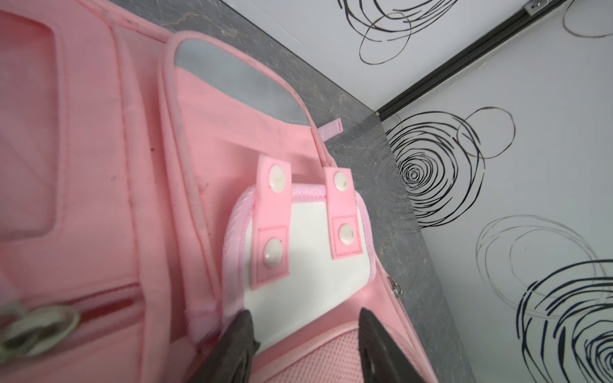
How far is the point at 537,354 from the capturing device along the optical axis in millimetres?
472

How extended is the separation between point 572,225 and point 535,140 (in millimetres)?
181

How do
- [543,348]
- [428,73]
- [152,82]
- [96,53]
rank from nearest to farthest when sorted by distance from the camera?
[96,53], [152,82], [543,348], [428,73]

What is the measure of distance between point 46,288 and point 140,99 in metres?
0.08

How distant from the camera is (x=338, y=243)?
141 mm

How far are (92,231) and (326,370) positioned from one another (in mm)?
109

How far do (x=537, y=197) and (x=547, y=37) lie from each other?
338 millimetres

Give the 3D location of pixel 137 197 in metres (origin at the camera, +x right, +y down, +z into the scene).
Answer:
(-0.070, 0.002, 0.093)

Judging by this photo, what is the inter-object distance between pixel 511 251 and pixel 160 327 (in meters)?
0.68

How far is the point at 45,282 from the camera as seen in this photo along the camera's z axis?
0.232 feet

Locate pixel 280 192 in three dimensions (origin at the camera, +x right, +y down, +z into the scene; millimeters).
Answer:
(-14, 0, 117)

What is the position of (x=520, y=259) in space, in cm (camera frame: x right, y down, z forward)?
(48.0, 14.2, 50.1)

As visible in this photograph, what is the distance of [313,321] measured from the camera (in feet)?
0.39

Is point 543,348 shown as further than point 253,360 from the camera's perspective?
Yes

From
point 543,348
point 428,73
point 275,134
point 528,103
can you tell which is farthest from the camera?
point 428,73

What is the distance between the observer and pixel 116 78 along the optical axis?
10.7 centimetres

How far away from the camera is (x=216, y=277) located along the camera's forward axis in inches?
3.91

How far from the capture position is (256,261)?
0.332 ft

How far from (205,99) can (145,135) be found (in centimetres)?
4.9

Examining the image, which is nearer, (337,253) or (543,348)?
(337,253)

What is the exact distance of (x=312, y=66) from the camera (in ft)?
1.68

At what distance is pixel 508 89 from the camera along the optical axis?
1.774 feet
